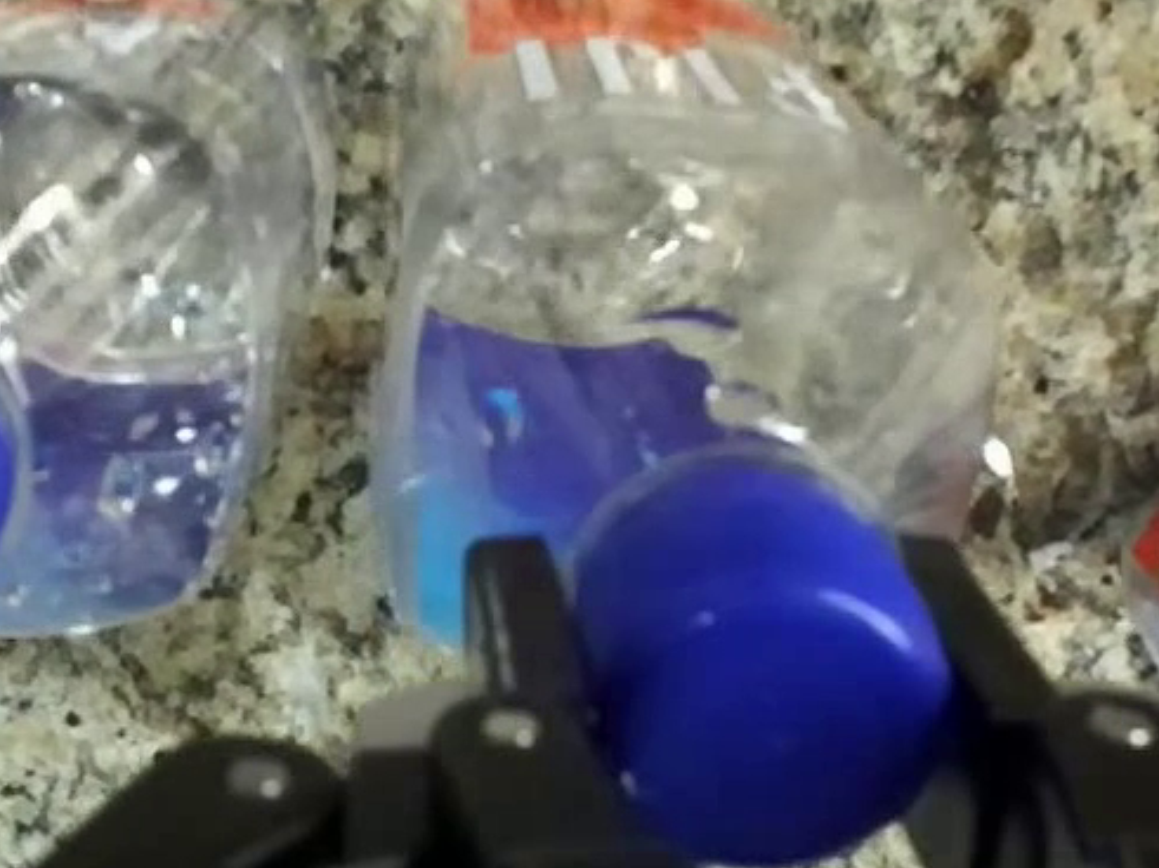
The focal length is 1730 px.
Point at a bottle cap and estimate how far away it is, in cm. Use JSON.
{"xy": [765, 654], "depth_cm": 14.0}
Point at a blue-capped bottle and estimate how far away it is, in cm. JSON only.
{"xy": [681, 395], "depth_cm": 18.1}
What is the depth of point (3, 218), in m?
0.173
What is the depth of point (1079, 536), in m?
0.326
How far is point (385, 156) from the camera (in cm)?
30.6
